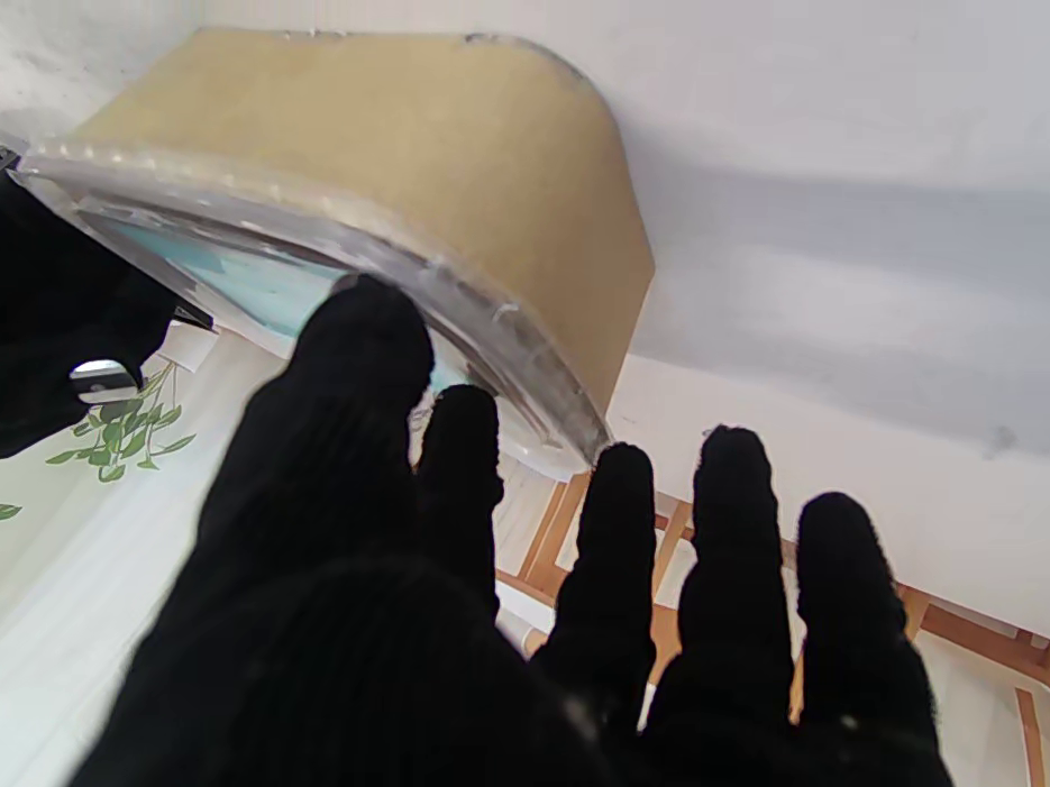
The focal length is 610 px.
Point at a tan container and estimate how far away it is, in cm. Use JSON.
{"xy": [435, 142], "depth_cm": 11.6}
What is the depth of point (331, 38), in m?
0.149
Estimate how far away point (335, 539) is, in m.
0.068
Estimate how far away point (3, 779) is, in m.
0.525
